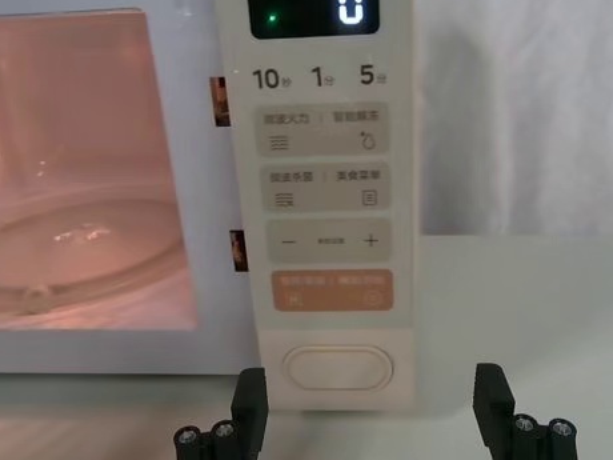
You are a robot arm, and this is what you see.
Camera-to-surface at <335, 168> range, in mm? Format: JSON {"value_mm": 233}
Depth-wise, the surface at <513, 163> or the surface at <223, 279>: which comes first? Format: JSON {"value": "surface at <223, 279>"}
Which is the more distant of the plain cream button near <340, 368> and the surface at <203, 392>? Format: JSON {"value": "surface at <203, 392>"}
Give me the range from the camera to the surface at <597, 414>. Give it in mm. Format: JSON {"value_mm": 287}
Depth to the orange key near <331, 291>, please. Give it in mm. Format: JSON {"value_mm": 258}
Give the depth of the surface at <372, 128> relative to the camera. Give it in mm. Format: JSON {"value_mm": 223}
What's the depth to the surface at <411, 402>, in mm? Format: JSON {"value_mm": 283}
